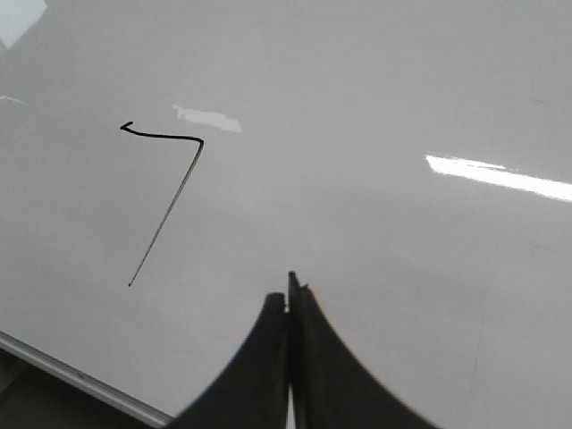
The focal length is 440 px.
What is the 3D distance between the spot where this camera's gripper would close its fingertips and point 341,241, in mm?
248

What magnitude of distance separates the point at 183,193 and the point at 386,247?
0.200 m

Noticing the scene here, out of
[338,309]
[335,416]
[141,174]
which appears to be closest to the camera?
[335,416]

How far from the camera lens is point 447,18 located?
35.1cm

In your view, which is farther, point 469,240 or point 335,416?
point 469,240

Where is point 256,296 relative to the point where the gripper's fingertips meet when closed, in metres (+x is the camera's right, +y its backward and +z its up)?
(-0.026, -0.265, -0.048)

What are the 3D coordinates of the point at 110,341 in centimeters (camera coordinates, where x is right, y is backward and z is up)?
(-17.3, -44.5, -13.8)

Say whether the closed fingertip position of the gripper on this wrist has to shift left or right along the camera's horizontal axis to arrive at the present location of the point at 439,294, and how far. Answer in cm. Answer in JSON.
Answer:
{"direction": "right", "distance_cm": 11.3}

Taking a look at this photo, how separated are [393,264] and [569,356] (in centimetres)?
12.9

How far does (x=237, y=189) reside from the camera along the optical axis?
1.329 feet

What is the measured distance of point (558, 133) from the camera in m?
0.313

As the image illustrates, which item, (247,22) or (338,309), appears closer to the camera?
(338,309)

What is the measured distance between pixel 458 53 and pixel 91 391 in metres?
0.448

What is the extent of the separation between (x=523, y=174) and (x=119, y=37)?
1.311 feet

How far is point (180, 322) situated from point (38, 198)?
22.1 cm

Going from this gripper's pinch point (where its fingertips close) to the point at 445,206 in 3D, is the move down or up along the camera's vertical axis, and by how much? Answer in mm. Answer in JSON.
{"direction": "up", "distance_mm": 31}

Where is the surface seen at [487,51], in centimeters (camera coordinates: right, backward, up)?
(15.4, -33.6, 11.6)

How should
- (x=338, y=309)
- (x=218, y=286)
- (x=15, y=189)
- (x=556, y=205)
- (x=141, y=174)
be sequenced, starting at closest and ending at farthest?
(x=556, y=205) → (x=338, y=309) → (x=218, y=286) → (x=141, y=174) → (x=15, y=189)

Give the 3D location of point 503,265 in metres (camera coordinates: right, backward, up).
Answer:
(0.157, -0.317, -0.044)

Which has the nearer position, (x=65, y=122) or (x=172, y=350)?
(x=172, y=350)

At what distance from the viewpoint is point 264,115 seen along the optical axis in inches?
15.83

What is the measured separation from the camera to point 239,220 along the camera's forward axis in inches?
15.75

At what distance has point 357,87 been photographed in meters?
0.370

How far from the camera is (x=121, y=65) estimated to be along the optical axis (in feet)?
1.505

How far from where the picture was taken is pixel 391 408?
2.58 inches

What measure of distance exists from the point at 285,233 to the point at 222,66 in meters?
0.174

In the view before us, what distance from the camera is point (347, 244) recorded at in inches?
14.11
